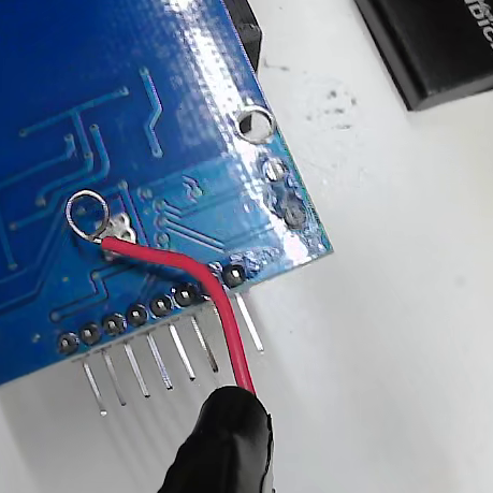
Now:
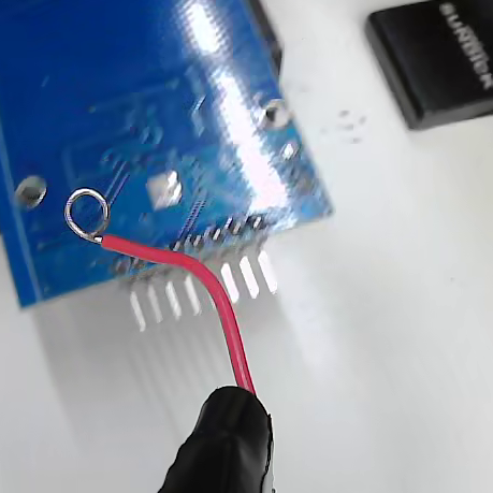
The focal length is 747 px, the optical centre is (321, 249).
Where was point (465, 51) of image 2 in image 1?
[473, 13]
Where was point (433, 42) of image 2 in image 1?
[433, 6]
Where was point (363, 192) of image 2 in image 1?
[359, 187]
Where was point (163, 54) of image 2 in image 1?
[107, 55]
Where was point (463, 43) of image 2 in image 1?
[469, 5]
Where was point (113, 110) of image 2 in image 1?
[48, 133]
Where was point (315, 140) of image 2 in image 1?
[300, 129]
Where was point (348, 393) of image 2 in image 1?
[353, 424]
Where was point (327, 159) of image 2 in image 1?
[314, 150]
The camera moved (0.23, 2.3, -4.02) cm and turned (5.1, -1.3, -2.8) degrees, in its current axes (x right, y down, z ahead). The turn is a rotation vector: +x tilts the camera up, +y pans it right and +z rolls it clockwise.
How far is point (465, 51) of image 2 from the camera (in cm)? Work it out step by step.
In image 1: (473, 13)
Lens distortion: too large to triangulate
Depth by eye ≈ 27.9 cm
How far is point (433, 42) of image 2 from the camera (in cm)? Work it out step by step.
In image 1: (433, 6)
Lens distortion: too large to triangulate
Depth by eye ≈ 27.8 cm
